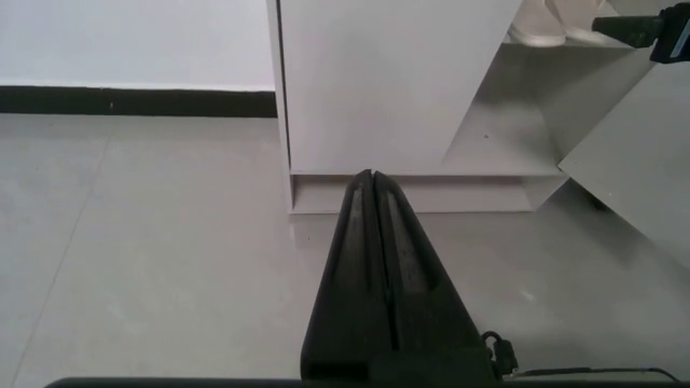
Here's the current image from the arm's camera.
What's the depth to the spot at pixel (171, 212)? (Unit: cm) ~55.3 cm
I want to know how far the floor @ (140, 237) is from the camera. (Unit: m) ~0.527 m
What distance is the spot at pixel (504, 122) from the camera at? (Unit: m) ~0.536 m
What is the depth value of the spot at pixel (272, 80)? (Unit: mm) ~608 mm
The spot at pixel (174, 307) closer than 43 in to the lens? yes
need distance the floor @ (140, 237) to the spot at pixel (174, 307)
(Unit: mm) ~126 mm
